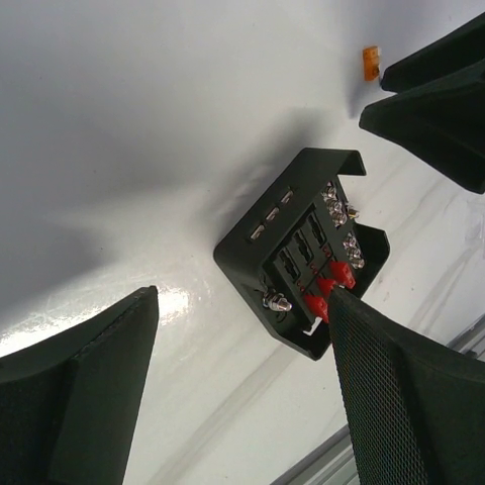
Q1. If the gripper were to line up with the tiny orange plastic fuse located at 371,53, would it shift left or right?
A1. right

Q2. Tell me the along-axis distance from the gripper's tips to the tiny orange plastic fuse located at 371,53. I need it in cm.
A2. 15.8

